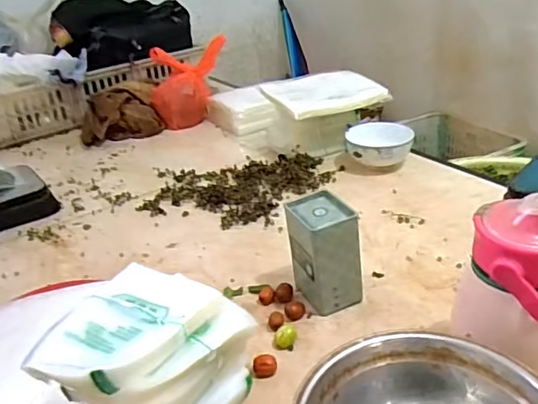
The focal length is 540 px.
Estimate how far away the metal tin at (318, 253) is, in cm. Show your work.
Opposite edges: (316, 191), (333, 313)
Real size ≈ 14.7 cm
Apparent size = √((333 - 316)² + (313 - 191)²) = 123 px
Distance = focal length · real size / apparent size = 540 · 14.7 / 123 = 64.5 cm
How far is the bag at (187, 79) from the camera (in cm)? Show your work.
Opposite edges: (222, 34), (168, 128)
Real size ≈ 25.9 cm
Apparent size = √((222 - 168)² + (128 - 34)²) = 108 px
Distance = focal length · real size / apparent size = 540 · 25.9 / 108 = 129.5 cm
